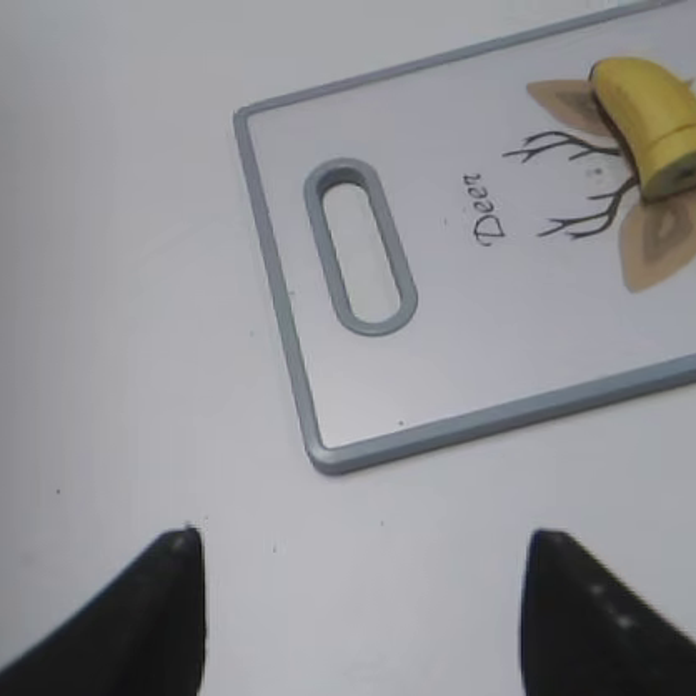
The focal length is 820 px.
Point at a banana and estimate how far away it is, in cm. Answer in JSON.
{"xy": [671, 137], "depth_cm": 36.8}
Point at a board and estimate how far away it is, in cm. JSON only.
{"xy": [558, 295], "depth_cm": 36.6}
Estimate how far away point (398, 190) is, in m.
0.407
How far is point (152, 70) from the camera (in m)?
0.477
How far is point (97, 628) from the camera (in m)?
0.089
